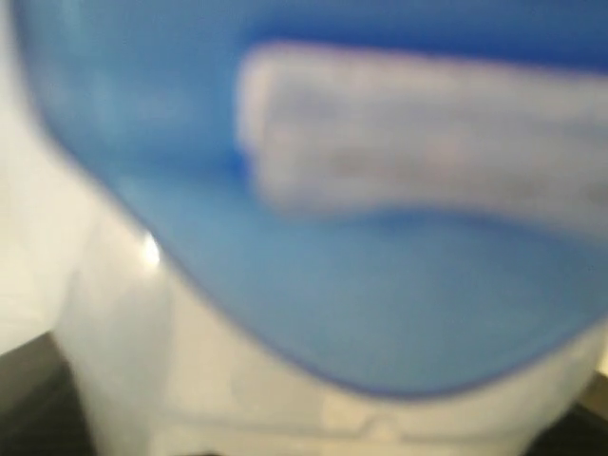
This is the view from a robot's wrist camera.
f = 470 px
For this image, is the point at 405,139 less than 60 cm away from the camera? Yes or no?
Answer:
Yes.
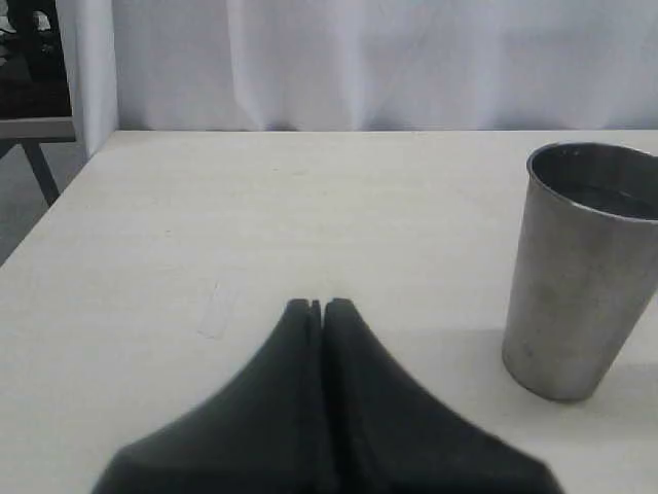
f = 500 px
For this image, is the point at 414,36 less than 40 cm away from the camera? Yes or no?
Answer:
No.
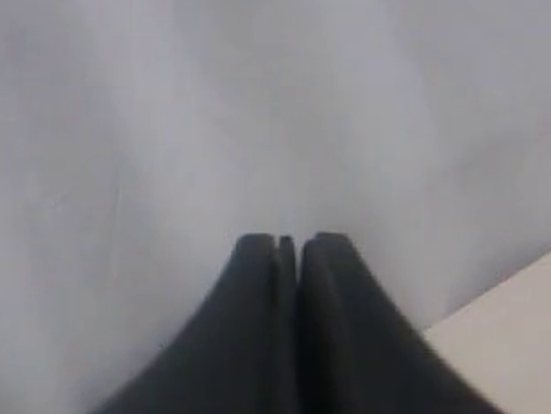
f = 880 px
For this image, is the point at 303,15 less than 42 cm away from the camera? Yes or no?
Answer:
No.
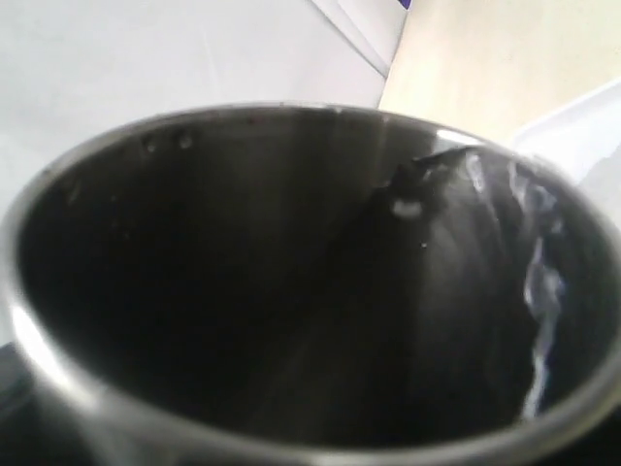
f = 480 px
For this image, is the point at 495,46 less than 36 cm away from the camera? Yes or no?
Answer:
No.
